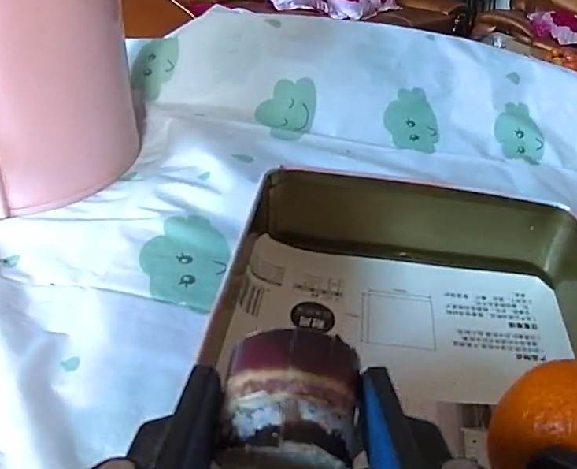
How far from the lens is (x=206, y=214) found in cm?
25.1

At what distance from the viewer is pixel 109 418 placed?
15.3 cm

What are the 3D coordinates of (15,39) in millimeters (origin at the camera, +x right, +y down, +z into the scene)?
(-142, -104, 208)

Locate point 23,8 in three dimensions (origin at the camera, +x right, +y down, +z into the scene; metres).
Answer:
(-0.137, -0.119, 0.202)

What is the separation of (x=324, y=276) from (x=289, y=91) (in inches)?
7.41

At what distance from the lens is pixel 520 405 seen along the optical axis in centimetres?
10.6

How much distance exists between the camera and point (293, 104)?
35.7cm

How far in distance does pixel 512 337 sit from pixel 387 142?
0.193m

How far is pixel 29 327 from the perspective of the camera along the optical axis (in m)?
0.182

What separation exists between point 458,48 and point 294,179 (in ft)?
0.842

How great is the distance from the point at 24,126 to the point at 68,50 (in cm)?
4.8

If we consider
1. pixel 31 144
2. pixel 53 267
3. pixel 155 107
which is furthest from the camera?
pixel 155 107

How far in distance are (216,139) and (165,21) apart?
3.022 ft

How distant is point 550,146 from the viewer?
1.146 ft

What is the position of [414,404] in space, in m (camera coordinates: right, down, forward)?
(0.047, 0.063, 0.168)

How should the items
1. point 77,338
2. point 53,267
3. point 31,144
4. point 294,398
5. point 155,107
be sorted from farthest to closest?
1. point 155,107
2. point 31,144
3. point 53,267
4. point 77,338
5. point 294,398

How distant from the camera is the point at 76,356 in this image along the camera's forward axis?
17.4cm

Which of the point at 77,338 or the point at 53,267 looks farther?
the point at 53,267

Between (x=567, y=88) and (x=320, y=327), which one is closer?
(x=320, y=327)

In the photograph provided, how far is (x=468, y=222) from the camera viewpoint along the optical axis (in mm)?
219

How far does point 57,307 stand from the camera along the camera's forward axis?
19.5 cm

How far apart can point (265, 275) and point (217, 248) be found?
0.103ft

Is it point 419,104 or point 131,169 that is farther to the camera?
point 419,104
